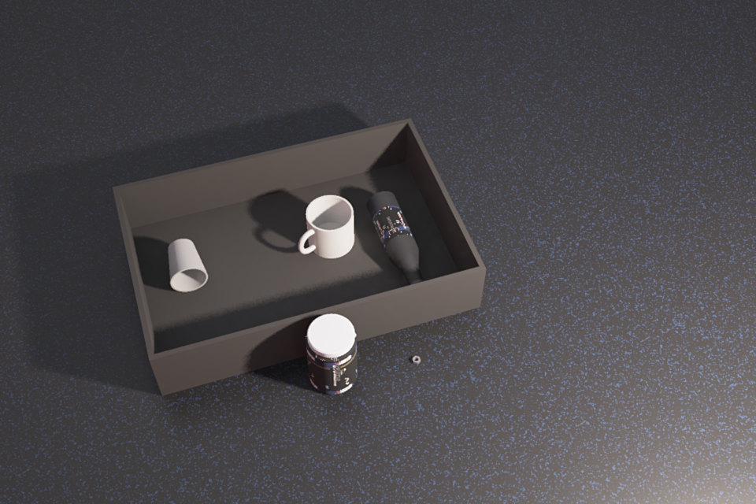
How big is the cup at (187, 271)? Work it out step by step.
Real span ~ 9.9 cm
Edges: (186, 239), (189, 291)
Span in the image = sqrt((189 - 186)**2 + (291 - 239)**2) = 52 px
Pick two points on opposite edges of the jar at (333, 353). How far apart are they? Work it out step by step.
Real span ~ 8.1 cm
Edges: (307, 355), (356, 353)
Span in the image = sqrt((356 - 307)**2 + (355 - 353)**2) = 49 px
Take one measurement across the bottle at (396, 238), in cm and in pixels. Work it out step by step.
Real span ~ 5.9 cm
Edges: (382, 245), (410, 232)
Span in the image = sqrt((410 - 382)**2 + (245 - 232)**2) = 31 px
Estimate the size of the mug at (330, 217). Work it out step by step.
Real span ~ 12.1 cm
Edges: (323, 257), (335, 196)
Span in the image = sqrt((335 - 323)**2 + (257 - 196)**2) = 62 px
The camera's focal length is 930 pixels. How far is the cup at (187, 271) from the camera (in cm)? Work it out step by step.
Depth = focal length * real span / span in the image = 930 * 9.9 / 52 = 177.1 cm
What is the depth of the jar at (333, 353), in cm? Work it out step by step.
Depth = focal length * real span / span in the image = 930 * 8.1 / 49 = 153.7 cm
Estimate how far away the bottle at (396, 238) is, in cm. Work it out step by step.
Depth = focal length * real span / span in the image = 930 * 5.9 / 31 = 177.0 cm
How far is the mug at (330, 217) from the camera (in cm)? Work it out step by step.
Depth = focal length * real span / span in the image = 930 * 12.1 / 62 = 181.5 cm
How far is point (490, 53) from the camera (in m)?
2.176
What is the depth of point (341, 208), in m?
1.809
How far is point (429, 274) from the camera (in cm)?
178.1
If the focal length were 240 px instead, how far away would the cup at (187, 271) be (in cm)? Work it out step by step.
Depth = focal length * real span / span in the image = 240 * 9.9 / 52 = 45.7 cm
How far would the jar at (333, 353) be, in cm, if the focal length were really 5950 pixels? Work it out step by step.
Depth = focal length * real span / span in the image = 5950 * 8.1 / 49 = 983.6 cm
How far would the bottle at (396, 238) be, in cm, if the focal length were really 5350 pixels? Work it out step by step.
Depth = focal length * real span / span in the image = 5350 * 5.9 / 31 = 1018.2 cm
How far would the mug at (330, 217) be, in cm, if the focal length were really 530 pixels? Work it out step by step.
Depth = focal length * real span / span in the image = 530 * 12.1 / 62 = 103.4 cm
